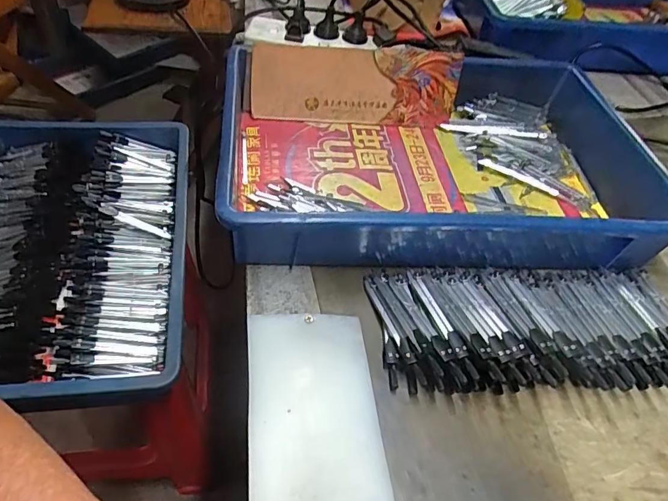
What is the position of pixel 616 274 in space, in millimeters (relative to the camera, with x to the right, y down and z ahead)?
(257, 22, 456)

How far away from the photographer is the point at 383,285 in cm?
41.5

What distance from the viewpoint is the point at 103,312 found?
1.670 ft

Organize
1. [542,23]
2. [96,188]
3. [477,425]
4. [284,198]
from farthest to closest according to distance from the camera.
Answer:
[542,23]
[96,188]
[284,198]
[477,425]

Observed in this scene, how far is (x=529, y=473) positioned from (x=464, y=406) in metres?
0.060

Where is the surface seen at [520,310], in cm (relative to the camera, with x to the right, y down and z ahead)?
(15.0, 4.9, 39.8)

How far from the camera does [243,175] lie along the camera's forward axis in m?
0.489

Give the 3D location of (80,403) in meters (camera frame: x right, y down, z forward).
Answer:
(-0.245, 0.147, 0.434)

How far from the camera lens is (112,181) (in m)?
0.611

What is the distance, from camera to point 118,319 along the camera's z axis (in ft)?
1.672

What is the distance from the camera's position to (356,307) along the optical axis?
1.344 feet

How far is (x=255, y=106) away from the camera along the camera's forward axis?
540 millimetres

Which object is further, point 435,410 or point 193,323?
point 193,323

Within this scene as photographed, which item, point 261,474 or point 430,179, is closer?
point 261,474

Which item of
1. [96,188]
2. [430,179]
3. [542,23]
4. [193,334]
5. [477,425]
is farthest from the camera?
[193,334]

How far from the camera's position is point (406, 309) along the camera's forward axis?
0.395m

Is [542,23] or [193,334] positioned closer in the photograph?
[542,23]

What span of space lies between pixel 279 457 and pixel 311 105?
15.29 inches

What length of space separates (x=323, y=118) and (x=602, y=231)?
1.020 ft

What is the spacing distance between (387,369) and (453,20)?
62.2 centimetres

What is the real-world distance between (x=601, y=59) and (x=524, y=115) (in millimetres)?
197

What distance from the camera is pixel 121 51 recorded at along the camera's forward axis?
1338 mm

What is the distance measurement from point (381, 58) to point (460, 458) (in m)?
0.407
